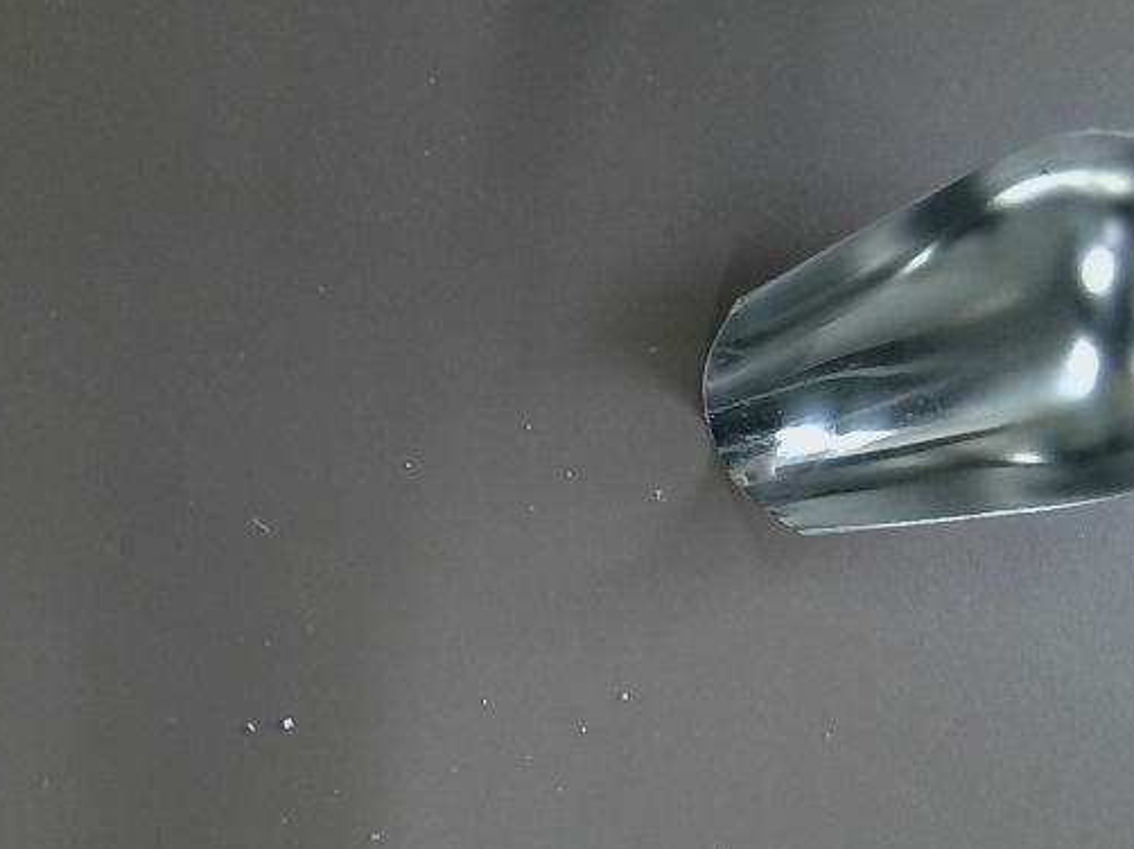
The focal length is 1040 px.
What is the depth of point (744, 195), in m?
0.310
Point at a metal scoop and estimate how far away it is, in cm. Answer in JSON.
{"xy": [1015, 335], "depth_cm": 29.2}
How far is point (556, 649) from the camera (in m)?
0.322
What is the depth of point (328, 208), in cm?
30.4
